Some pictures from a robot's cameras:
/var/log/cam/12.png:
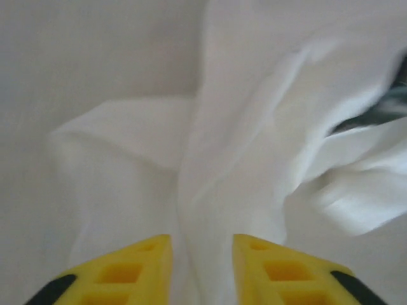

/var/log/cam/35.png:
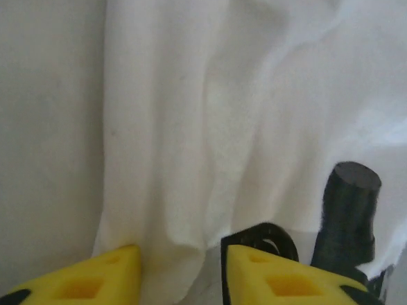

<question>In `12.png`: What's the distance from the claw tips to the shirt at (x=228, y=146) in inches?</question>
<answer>6.2</answer>
